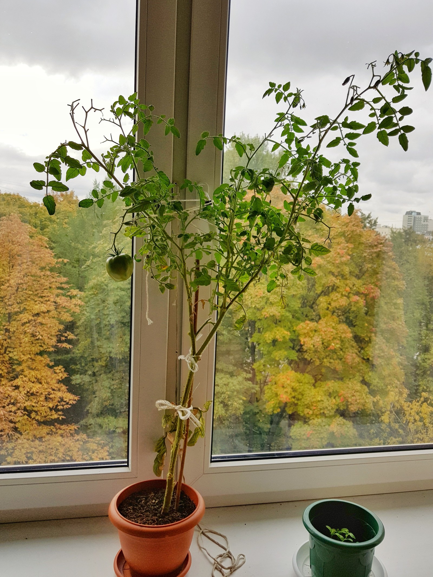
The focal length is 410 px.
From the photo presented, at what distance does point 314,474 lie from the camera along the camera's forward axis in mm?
1154

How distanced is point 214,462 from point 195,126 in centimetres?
87

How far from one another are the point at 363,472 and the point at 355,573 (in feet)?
1.40

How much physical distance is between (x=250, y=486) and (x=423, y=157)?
3.46 ft

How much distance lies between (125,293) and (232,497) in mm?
625

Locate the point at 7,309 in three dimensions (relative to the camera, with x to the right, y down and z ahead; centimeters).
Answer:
(-49, 5, 97)

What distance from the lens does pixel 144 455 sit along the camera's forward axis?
3.43 ft

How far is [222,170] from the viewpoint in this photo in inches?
40.2

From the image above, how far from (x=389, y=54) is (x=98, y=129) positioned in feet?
2.59

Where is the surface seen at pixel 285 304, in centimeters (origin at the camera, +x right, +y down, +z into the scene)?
(16, 4, 97)

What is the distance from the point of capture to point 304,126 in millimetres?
774

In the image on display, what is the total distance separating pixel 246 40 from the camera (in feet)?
3.33

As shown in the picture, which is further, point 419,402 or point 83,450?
point 419,402

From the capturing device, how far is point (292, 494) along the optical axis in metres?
1.15

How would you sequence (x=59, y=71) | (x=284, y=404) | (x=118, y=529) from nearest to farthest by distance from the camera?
1. (x=118, y=529)
2. (x=59, y=71)
3. (x=284, y=404)

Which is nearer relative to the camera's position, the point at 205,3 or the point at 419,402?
the point at 205,3

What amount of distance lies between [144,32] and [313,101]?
449 millimetres

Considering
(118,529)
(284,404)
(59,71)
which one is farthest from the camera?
(284,404)

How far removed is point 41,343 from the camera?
99cm

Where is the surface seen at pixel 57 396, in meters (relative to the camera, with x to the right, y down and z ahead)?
(-0.40, 0.27, 1.02)

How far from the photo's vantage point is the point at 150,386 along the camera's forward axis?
1.03 meters

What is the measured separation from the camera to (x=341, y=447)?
121 centimetres
